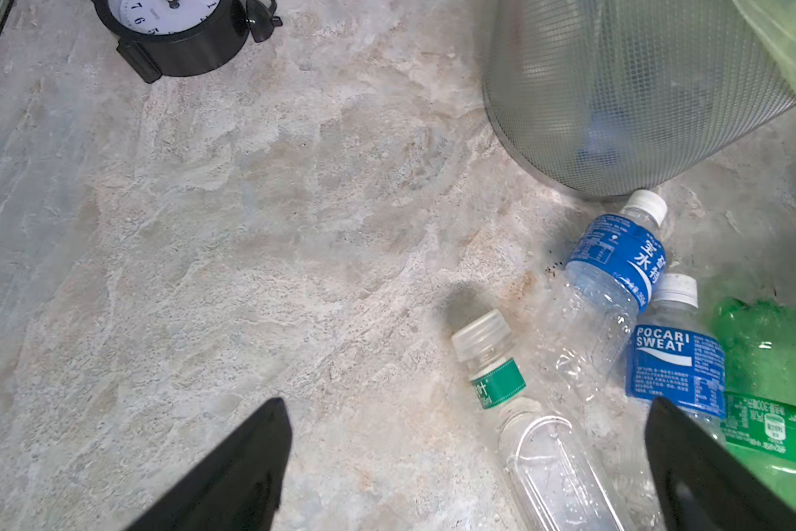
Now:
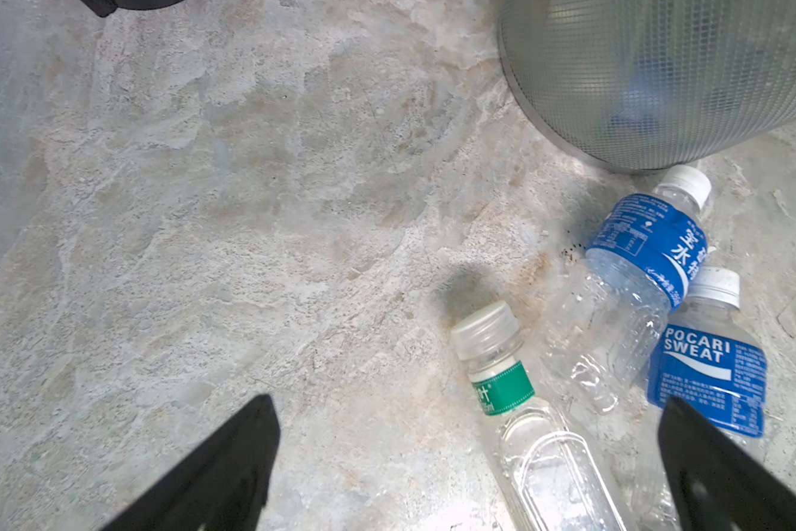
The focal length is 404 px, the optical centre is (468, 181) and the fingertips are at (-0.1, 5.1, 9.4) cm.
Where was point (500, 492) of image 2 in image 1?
[501, 488]
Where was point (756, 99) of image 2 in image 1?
[686, 130]
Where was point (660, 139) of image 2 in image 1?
[620, 168]
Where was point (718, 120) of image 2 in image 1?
[660, 149]
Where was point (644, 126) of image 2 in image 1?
[606, 158]
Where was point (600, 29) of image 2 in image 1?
[560, 81]
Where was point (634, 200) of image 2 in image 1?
[602, 219]
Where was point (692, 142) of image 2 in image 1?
[645, 169]
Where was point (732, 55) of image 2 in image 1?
[663, 97]
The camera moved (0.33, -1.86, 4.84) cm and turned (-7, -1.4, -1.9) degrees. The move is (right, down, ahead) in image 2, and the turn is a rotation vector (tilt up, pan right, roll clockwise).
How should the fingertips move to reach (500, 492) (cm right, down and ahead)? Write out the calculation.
In image 1: (501, 488)
Lens distortion: small
With the camera's turn undone = (501, 488) rotated by (7, 1.4, 1.9) degrees = (499, 418)
Parallax in y = 418 - 492 = -74 px
Pixels from centre = 418 - 181 = 237 px
Depth = (focal length * move down - pixels from centre * move ahead) / parallax = (404 * (-1.86) - 237 * 4.84) / (-74) = (-751.44 - 1147.08) / (-74) = -1898.52 / (-74) = 25.7 cm
Right of the camera ~ 2.1 cm
Down from the camera ~ 18.5 cm
Offset = (right, down, depth) - fingertips = (2.1, 18.5, 25.7) - (-0.1, 5.1, 9.4) = (2.2, 13.4, 16.3) cm
Is that point where the fingertips would close? no
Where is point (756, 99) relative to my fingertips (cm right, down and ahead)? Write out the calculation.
In image 1: (686, 130)
Lens distortion: small
With the camera's turn undone = (686, 130) rotated by (7, 1.4, 1.9) degrees = (706, 86)
Parallax in x = 706 - 756 = -50 px
Pixels from centre = 706 - 468 = 238 px
Depth = (focal length * move right - pixels from centre * move ahead) / parallax = (404 * 0.33 - 238 * 4.84) / (-50) = (133.32 - 1151.92) / (-50) = -1018.6 / (-50) = 20.4 cm
Right of the camera ~ 14.6 cm
Down from the camera ~ -3.9 cm
Offset = (right, down, depth) - fingertips = (14.6, -3.9, 20.4) - (-0.1, 5.1, 9.4) = (14.7, -9.0, 11.0) cm
Is that point where the fingertips would close? no
